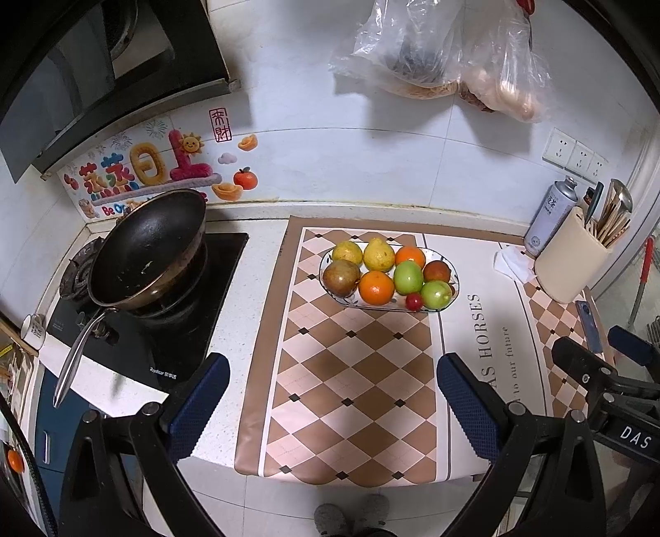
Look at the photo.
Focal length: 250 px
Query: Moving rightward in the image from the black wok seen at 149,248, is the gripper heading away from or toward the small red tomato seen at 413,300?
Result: Toward
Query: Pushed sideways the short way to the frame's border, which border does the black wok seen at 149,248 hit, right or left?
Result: Left
